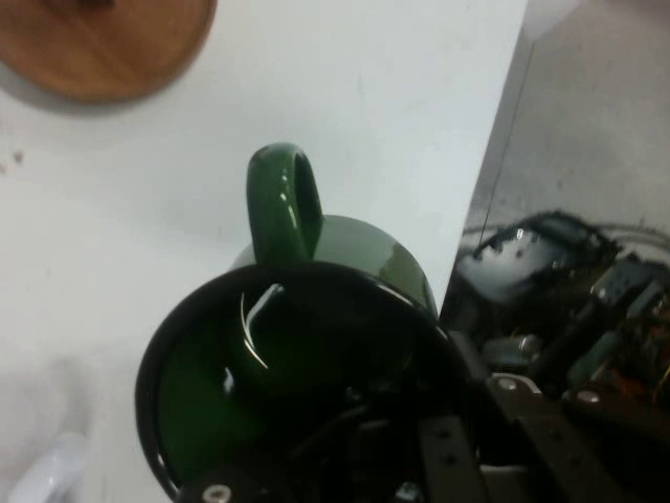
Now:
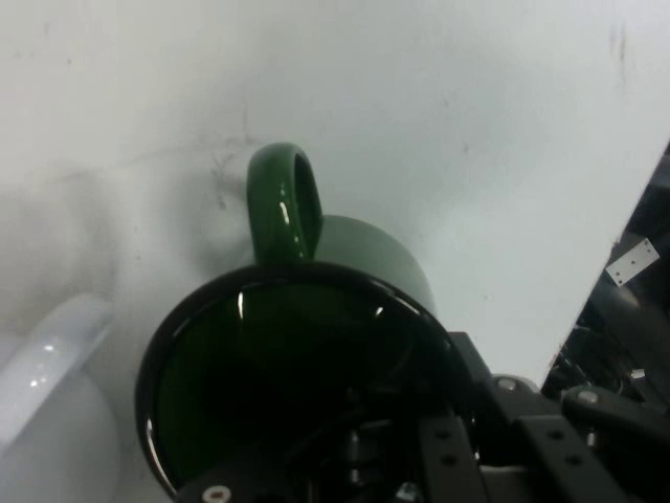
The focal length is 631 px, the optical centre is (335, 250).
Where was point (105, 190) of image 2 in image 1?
[84, 370]
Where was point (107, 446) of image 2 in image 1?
out of view
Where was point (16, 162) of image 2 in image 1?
[22, 357]
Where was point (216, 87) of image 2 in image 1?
[163, 297]
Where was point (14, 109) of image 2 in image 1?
[25, 321]
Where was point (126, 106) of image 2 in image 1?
[102, 313]
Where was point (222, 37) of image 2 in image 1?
[167, 267]
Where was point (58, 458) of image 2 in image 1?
out of view
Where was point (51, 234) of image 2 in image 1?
[43, 405]
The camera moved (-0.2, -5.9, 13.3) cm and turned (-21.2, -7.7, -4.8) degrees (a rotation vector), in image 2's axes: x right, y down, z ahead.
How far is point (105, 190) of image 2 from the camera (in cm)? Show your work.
In image 1: (84, 370)
Lens distortion: small
Corrected for the turn = (84, 370) rotated by (21.2, 7.7, 4.8) degrees = (179, 116)
Disparity in x = 179 − 105 = 74 px
Pixels from centre = 179 − 335 = -156 px
Depth = (focal length × move right − pixels from centre × move ahead) ÷ disparity = (631 × (-0.2) − (-156) × 13.3) ÷ 74 = (-126.2 − (-2074.8)) ÷ 74 = 1948.6 ÷ 74 = 26.3 cm
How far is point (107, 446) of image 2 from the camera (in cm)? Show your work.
In image 1: out of view, so can't triangulate
Estimated depth ≈ 25.8 cm
